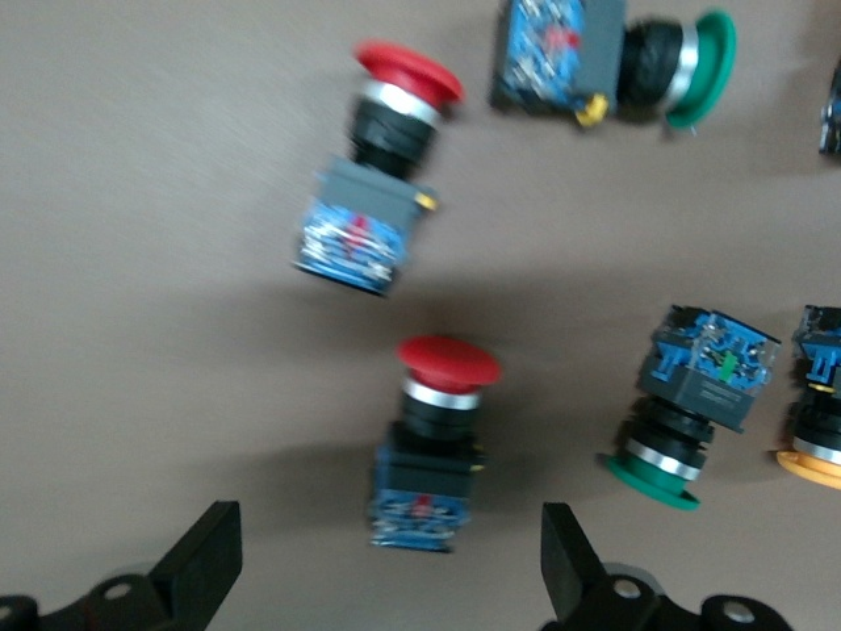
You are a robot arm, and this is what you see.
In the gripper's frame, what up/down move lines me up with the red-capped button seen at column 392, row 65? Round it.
up 14 cm
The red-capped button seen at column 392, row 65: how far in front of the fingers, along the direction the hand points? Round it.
~1 cm
